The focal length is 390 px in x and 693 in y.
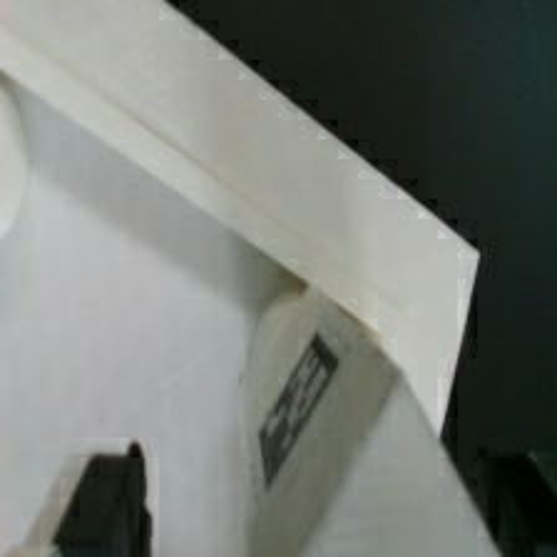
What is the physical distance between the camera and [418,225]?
0.13 metres

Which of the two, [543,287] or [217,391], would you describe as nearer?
[217,391]

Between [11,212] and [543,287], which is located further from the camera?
[543,287]

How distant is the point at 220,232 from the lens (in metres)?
0.14

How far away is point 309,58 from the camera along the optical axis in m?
0.15

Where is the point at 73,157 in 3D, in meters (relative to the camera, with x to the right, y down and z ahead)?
(-0.071, -0.022, 0.133)

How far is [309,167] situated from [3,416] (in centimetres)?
11.4

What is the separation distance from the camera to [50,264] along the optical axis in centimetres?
13.4

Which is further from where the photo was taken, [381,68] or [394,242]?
[381,68]

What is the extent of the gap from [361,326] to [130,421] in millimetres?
84

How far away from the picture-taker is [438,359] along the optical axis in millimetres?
131

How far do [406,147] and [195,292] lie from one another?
0.287ft

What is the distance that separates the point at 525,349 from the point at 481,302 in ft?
0.08

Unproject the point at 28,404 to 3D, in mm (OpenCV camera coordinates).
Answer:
(-87, 25, 135)

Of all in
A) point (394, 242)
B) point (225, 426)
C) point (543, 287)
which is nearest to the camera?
point (394, 242)

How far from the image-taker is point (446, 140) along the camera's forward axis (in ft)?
0.52

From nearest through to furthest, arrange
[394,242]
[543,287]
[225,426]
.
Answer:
[394,242], [225,426], [543,287]

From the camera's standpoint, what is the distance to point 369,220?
0.12 meters

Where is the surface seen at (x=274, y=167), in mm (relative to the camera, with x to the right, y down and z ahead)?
(-2, -18, 119)

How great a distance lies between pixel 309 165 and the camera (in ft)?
0.40

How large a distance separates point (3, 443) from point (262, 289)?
9.4cm

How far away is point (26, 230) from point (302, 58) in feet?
0.33

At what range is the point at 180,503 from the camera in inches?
5.74
